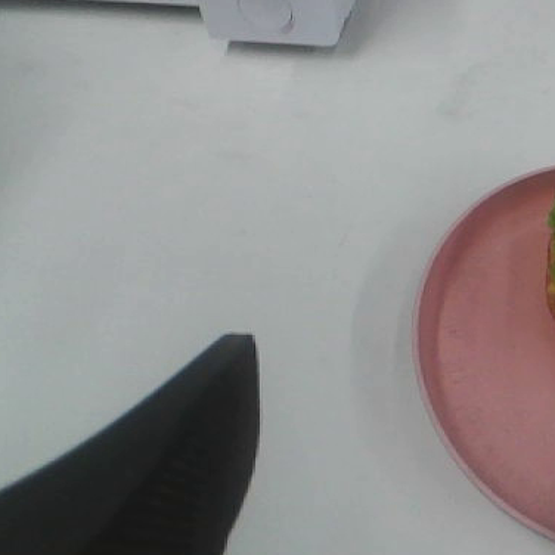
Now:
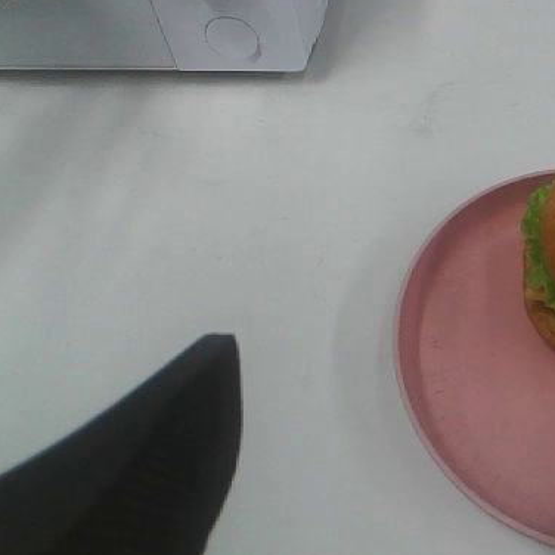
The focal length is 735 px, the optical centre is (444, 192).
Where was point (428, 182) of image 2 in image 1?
[455, 166]
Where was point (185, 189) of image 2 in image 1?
[211, 160]
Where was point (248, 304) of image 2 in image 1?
[269, 280]
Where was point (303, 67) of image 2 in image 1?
[334, 41]
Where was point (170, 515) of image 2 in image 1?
on the gripper
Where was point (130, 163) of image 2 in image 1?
[158, 130]
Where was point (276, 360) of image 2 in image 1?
[294, 338]
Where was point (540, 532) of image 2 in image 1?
[551, 529]
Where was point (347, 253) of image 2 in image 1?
[370, 233]
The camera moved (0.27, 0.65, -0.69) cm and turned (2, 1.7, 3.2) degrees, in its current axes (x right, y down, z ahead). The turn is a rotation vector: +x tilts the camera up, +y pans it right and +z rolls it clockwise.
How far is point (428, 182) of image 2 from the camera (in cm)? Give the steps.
Same point in image 1: (455, 166)
Lens distortion: small
Corrected for the turn = (455, 166) rotated by (-2, -1.7, -3.2) degrees = (432, 192)
Parallax in y = 192 - 182 = 10 px
Pixels from centre = 192 - 192 = 0 px
Depth = (focal length * move down - pixels from centre * move ahead) / parallax = (735 * 0.65 - 0 * (-0.69)) / 10 = (477.75 - 0) / 10 = 477.75 / 10 = 47.8 cm
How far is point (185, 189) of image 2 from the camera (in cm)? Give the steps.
Same point in image 1: (211, 160)
Lens distortion: small
Corrected for the turn = (211, 160) rotated by (-2, -1.7, -3.2) degrees = (186, 199)
Parallax in y = 199 - 189 = 10 px
Pixels from centre = 199 - 192 = 7 px
Depth = (focal length * move down - pixels from centre * move ahead) / parallax = (735 * 0.65 - 7 * (-0.69)) / 10 = (477.75 - (-4.83)) / 10 = 482.58 / 10 = 48.3 cm
